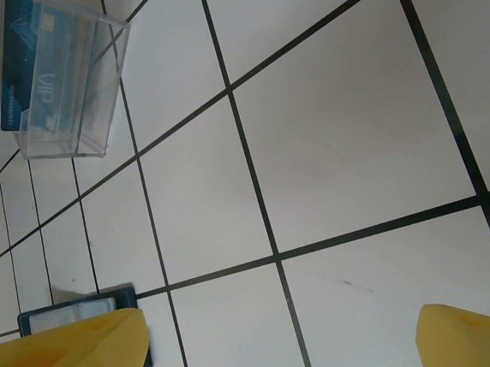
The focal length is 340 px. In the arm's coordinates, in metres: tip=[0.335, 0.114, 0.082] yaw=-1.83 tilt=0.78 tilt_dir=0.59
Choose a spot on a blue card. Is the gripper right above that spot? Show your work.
Blue card: pixel (38, 68)
Going straight down, the gripper lands at: (375, 277)
Error right in the image ≈ -0.208 m
Error up in the image ≈ 0.130 m
Image right, in the arm's axes = (cos(yaw), sin(yaw)) = (cos(-1.83), sin(-1.83)) = (-0.256, -0.967)
Image up, in the arm's axes = (-sin(yaw), cos(yaw)) = (0.967, -0.256)
Move = error right · image right + error up · image up = -0.208 · (-0.256, -0.967) + 0.130 · (0.967, -0.256) = (0.179, 0.168) m
Goal = tip + move = (0.335, 0.114) + (0.179, 0.168) = (0.514, 0.282) m
Distance to move = √(0.179² + 0.168²) = 0.245 m
Lined up (within 0.02 m)? 0.245 ≥ 0.02, so no
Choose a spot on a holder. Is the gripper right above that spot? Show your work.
Holder: pixel (64, 76)
Going straight down, the gripper lands at: (375, 277)
Error right in the image ≈ -0.213 m
Error up in the image ≈ 0.131 m
Image right, in the arm's axes = (cos(yaw), sin(yaw)) = (cos(-1.83), sin(-1.83)) = (-0.256, -0.967)
Image up, in the arm's axes = (-sin(yaw), cos(yaw)) = (0.967, -0.256)
Move = error right · image right + error up · image up = -0.213 · (-0.256, -0.967) + 0.131 · (0.967, -0.256) = (0.181, 0.172) m
Goal = tip + move = (0.335, 0.114) + (0.181, 0.172) = (0.516, 0.286) m
Distance to move = √(0.181² + 0.172²) = 0.250 m
Lined up (within 0.02 m)? 0.250 ≥ 0.02, so no
